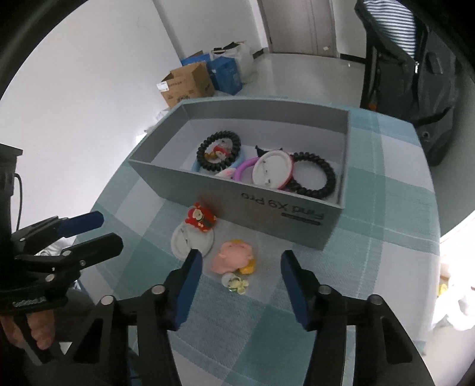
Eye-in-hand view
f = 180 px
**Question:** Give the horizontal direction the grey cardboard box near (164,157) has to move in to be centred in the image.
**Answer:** Right.

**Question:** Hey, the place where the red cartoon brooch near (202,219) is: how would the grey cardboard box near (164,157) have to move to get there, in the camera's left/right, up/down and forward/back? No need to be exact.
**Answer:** 5cm to the right / 7cm down / 4cm back.

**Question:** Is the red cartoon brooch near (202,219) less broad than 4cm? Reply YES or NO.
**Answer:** YES.

